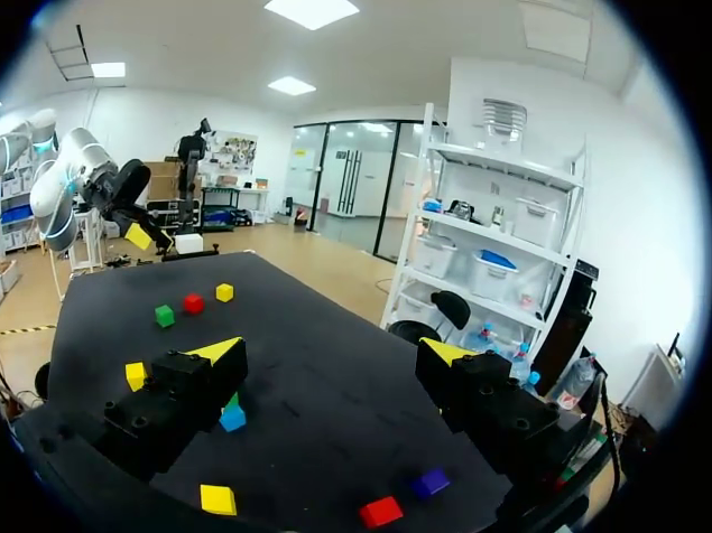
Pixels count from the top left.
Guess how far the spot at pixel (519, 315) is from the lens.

Depth: 1181 millimetres.

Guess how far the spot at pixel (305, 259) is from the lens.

Depth: 3086 millimetres.

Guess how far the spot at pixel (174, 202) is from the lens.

Depth: 2529 millimetres.

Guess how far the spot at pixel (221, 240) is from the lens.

Depth: 3126 millimetres.

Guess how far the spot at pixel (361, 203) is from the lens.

Depth: 3838 millimetres.

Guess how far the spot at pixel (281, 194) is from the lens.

Depth: 4791 millimetres.

